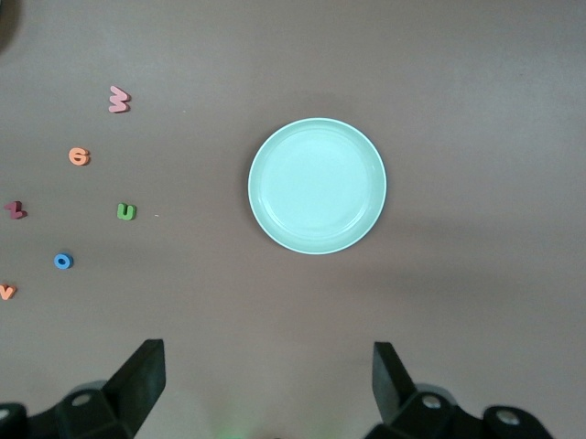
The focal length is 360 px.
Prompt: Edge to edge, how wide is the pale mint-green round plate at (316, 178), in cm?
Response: 19.7 cm

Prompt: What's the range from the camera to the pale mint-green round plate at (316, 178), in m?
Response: 0.526 m

